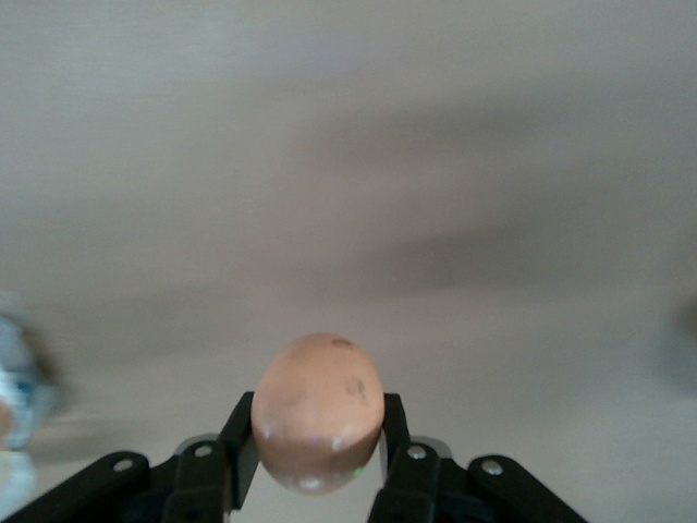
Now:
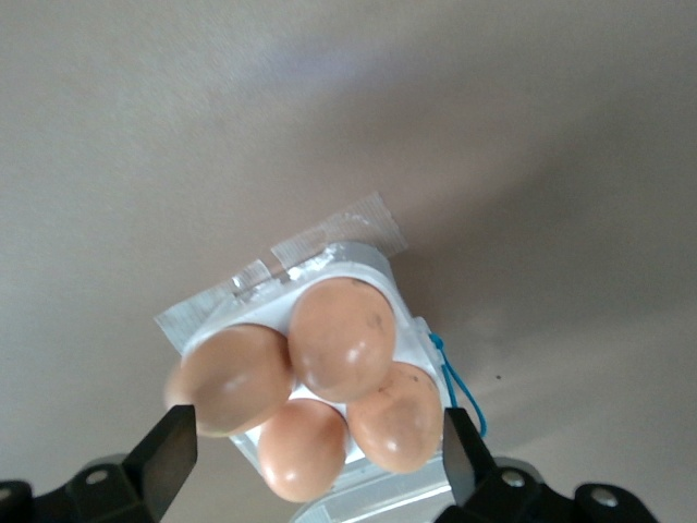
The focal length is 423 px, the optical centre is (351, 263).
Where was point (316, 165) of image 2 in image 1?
out of view
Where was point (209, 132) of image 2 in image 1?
out of view
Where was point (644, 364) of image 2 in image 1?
[178, 426]
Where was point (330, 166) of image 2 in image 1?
out of view
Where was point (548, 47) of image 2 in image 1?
[113, 247]
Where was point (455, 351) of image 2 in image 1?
[59, 391]
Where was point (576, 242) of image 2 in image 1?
[134, 350]
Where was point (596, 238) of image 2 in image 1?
[145, 350]
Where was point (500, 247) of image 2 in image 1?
[87, 341]
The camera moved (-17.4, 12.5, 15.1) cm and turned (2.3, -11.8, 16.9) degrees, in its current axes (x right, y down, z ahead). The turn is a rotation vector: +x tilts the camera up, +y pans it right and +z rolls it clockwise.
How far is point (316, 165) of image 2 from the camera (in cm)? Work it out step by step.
In image 1: out of view, so can't triangulate
Depth by eye ≈ 18.5 cm
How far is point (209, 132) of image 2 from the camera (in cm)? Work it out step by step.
In image 1: out of view, so can't triangulate
Depth by eye ≈ 18.2 cm
